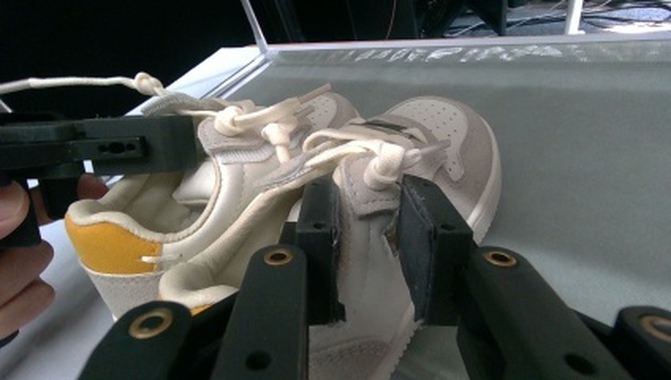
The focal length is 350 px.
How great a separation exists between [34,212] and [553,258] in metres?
0.227

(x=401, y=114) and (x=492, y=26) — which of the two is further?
(x=492, y=26)

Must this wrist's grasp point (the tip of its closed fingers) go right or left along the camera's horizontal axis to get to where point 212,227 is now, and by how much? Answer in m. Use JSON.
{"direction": "left", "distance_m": 0.051}

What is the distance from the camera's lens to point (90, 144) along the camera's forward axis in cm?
13.5

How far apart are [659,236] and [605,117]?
3.43 inches

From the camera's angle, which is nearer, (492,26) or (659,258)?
(659,258)

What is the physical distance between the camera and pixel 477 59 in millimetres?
286

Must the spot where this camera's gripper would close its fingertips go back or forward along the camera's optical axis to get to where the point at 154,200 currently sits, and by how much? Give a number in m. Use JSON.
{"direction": "forward", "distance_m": 0.033}

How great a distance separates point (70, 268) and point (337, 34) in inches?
58.14

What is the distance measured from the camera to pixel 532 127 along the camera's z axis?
20.9 cm

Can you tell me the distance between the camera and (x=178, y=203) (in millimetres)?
154

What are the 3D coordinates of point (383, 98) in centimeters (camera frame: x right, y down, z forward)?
(4.0, -7.5, 28.5)

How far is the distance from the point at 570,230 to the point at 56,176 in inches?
8.61

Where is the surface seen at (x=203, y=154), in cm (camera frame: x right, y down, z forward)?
(-6.2, -1.6, 16.1)

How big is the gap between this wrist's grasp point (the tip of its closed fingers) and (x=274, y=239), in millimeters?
35

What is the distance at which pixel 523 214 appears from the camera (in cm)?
16.7

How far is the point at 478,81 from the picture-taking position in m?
0.264

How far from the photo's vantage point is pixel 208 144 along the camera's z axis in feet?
0.463

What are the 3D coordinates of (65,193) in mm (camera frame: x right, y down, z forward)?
(-130, 2, 164)

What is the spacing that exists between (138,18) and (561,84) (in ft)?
3.684

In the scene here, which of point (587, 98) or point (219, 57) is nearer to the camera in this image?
point (587, 98)

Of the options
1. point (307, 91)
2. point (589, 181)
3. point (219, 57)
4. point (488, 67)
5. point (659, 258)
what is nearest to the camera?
point (659, 258)

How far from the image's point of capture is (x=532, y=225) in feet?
0.528

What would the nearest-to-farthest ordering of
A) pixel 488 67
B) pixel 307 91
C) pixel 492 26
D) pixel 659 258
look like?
pixel 659 258 → pixel 488 67 → pixel 307 91 → pixel 492 26

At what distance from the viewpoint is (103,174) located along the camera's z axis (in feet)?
0.465

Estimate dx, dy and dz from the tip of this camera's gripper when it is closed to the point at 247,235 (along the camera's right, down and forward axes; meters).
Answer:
(-0.039, 0.009, 0.008)

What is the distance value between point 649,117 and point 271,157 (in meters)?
0.207
